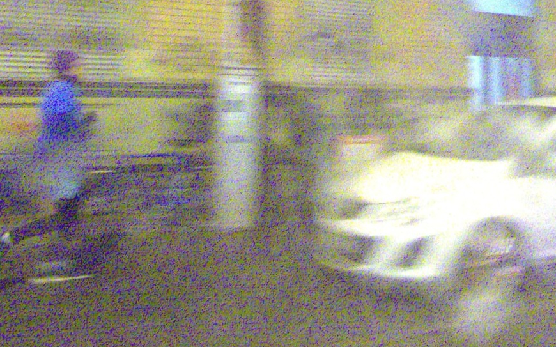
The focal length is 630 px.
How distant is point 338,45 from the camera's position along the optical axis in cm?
841

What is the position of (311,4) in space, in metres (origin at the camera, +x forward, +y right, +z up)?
(8.20, 0.44, 2.14)

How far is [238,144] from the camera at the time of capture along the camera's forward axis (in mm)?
7063

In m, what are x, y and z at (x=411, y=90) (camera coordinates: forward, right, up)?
(8.56, 1.86, 1.09)

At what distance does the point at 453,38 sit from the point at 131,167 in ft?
15.5

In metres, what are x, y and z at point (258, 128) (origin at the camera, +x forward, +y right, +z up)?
(7.77, -0.22, 0.53)

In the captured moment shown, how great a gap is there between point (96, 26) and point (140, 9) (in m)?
0.51

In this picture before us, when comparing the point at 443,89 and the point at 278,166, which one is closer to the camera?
the point at 278,166

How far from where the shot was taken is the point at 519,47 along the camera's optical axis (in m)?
9.49

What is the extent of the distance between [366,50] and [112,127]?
3.44 meters

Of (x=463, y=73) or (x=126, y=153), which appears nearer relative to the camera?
(x=126, y=153)

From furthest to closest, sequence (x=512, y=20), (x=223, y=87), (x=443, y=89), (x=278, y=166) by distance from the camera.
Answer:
(x=512, y=20) > (x=443, y=89) > (x=278, y=166) > (x=223, y=87)

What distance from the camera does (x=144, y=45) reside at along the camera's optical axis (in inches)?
285

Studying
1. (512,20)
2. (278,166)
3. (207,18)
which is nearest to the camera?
(207,18)

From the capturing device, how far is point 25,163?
518 centimetres

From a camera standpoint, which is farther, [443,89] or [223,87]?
[443,89]

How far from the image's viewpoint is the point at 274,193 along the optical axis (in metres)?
8.00

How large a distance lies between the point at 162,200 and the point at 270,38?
7.53 feet

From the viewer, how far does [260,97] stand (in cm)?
772

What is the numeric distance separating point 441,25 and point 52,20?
4.99 meters

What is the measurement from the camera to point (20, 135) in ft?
16.8

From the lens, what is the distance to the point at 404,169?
4.70 meters

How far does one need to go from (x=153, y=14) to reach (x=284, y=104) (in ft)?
5.93
